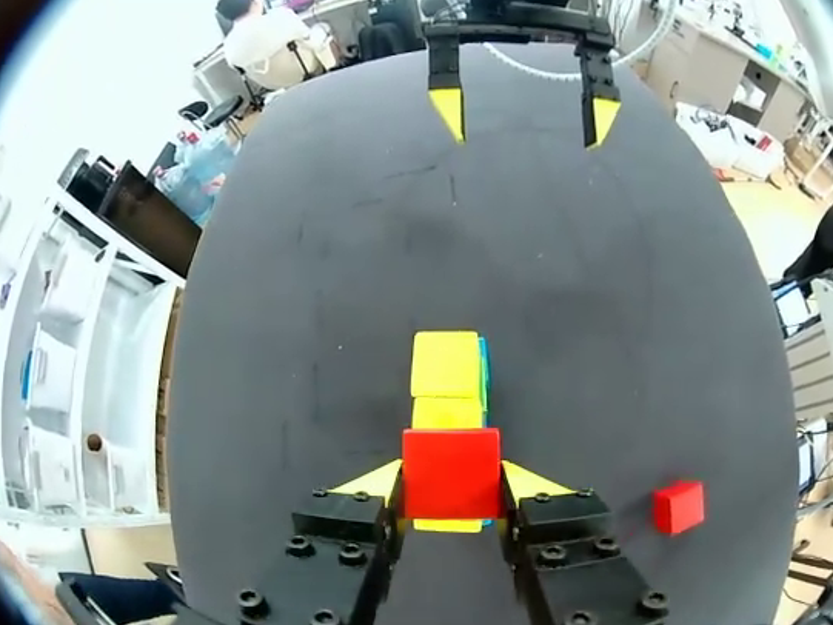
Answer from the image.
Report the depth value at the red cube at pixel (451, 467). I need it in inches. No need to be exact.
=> 4in
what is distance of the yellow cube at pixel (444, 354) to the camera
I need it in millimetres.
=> 153mm
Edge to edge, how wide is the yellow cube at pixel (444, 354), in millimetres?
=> 33mm
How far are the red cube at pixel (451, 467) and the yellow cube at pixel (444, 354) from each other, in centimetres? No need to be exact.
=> 6cm
